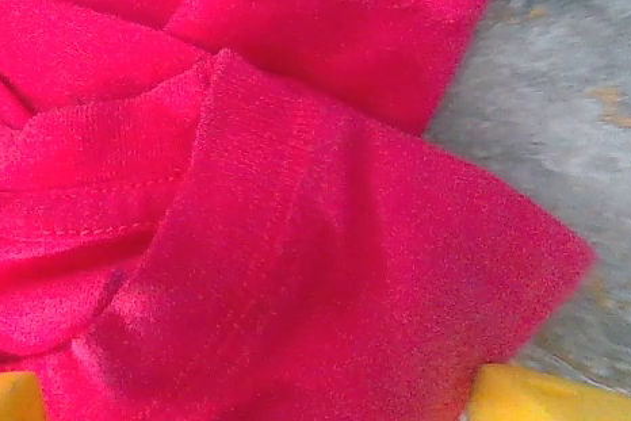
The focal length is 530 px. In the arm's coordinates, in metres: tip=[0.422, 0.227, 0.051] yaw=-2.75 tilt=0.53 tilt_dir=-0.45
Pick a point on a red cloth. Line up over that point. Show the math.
Red cloth: pixel (256, 289)
Spot straight below the gripper: (264, 386)
Error right in the picture ≈ -0.001 m
Error up in the picture ≈ 0.019 m
Picture right, in the arm's axes = (cos(yaw), sin(yaw)) = (cos(-2.75), sin(-2.75)) = (-0.924, -0.382)
Picture up, in the arm's axes = (-sin(yaw), cos(yaw)) = (0.382, -0.924)
Move = error right * picture right + error up * picture up = -0.001 * (-0.924, -0.382) + 0.019 * (0.382, -0.924) = (0.008, -0.017) m
Target = tip + move = (0.422, 0.227) + (0.008, -0.017) = (0.430, 0.210) m
Distance to move = sqrt(0.008^2 + (-0.017)^2) = 0.019 m
Lined up already (within 0.02 m)? 0.019 < 0.02, so yes
